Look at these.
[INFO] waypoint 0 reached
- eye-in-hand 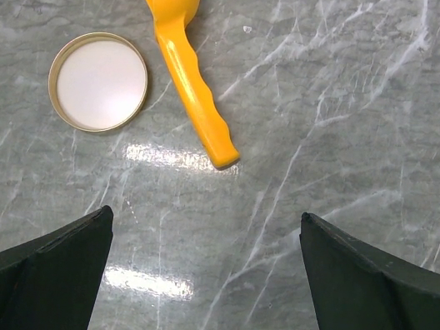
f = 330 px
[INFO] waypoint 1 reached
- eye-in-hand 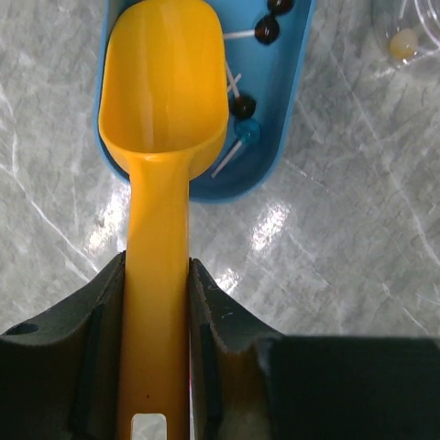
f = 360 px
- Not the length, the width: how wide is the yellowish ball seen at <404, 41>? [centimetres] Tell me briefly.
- Around 1.6 cm, I'd say.
